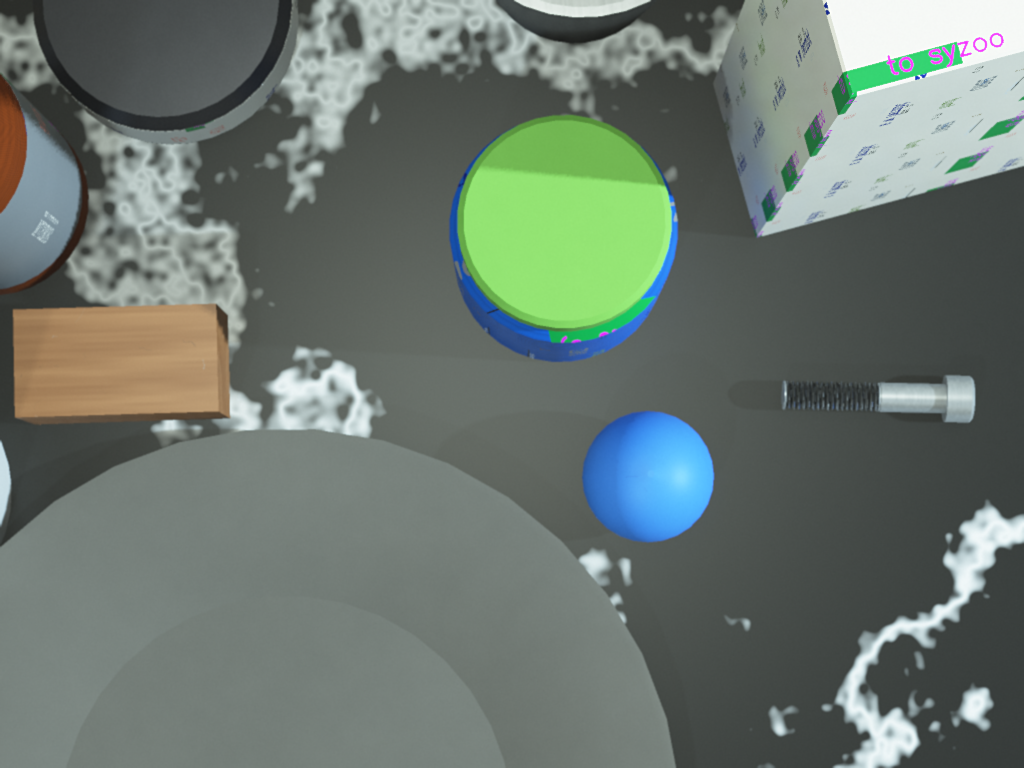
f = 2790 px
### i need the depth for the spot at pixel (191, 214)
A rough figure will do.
Approx. 94 cm.

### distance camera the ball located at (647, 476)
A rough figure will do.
Approx. 89 cm.

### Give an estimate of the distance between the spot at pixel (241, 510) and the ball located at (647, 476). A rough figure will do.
Approx. 14 cm.

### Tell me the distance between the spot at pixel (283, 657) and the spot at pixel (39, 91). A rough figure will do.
Approx. 21 cm.

